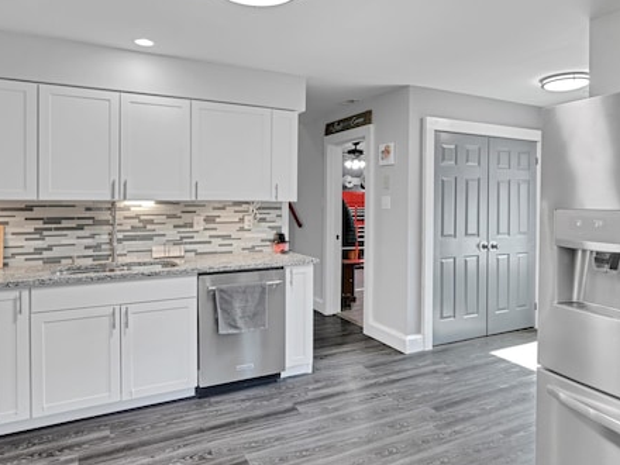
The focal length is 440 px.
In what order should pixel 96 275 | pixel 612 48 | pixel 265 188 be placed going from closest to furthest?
1. pixel 612 48
2. pixel 96 275
3. pixel 265 188

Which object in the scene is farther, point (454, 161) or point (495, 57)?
point (454, 161)

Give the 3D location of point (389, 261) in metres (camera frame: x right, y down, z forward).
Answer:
(0.78, 0.27, 4.32)

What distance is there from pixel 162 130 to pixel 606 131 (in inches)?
108

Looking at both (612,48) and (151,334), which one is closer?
(612,48)

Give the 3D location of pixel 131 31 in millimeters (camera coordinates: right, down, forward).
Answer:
(-1103, -1248, 2701)

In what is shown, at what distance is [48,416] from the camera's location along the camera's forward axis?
2.81 meters

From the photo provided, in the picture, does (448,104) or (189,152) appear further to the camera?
(448,104)

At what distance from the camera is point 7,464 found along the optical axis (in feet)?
8.04

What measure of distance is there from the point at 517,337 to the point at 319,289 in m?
2.30

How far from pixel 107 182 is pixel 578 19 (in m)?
3.12

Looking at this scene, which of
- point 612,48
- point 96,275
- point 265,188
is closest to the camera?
point 612,48

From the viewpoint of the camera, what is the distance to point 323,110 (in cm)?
512

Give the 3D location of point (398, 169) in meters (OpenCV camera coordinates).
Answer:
(0.84, -0.60, 4.16)

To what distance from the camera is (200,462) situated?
2448 millimetres

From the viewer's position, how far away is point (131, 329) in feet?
9.76

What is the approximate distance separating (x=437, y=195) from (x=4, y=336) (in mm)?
3491

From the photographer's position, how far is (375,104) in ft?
14.6

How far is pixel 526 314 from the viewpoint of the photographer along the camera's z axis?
4.89 m

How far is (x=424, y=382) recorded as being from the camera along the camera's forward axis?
349 cm

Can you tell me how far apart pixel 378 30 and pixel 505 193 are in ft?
8.73

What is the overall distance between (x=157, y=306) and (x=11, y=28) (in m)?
1.95

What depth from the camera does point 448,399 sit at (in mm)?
3199
